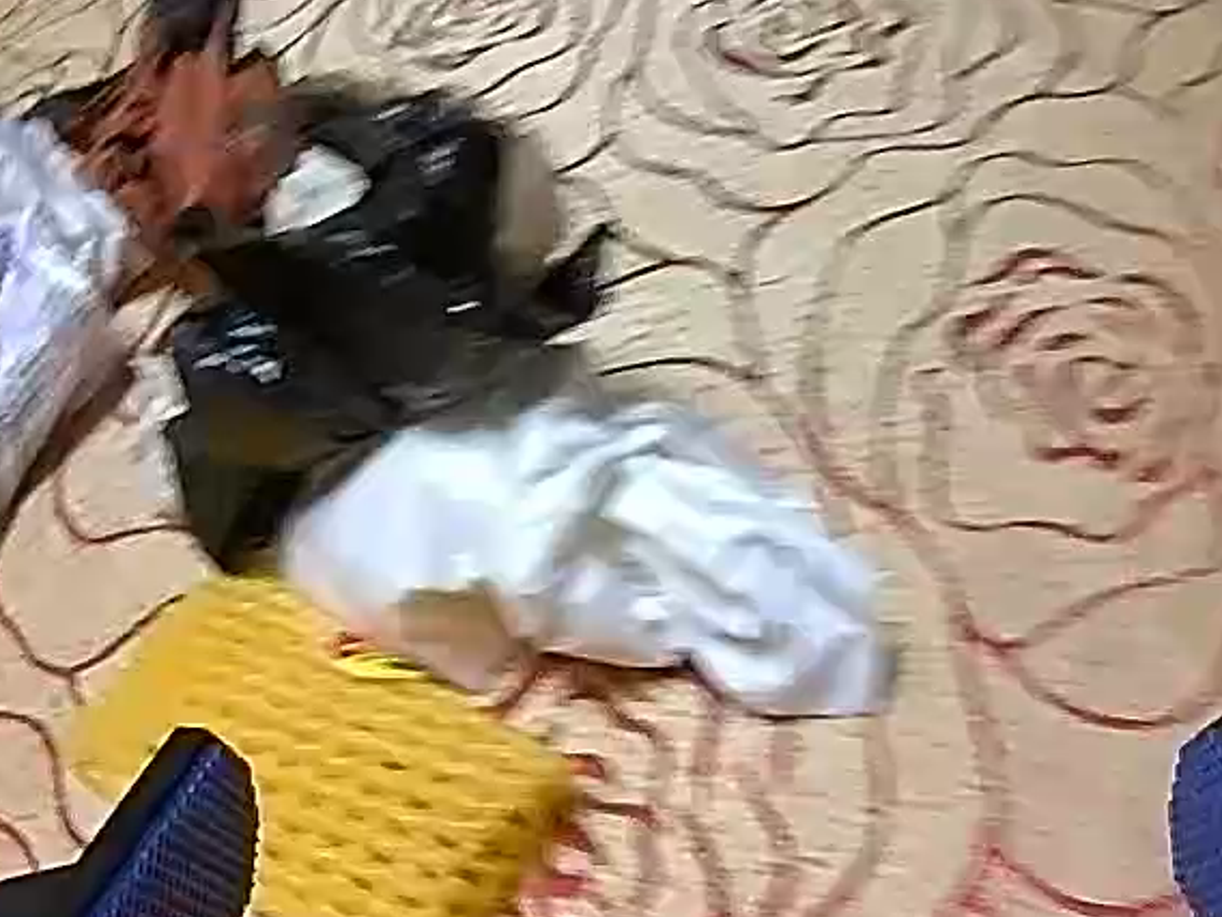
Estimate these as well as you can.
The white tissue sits 7 inches from the camera.
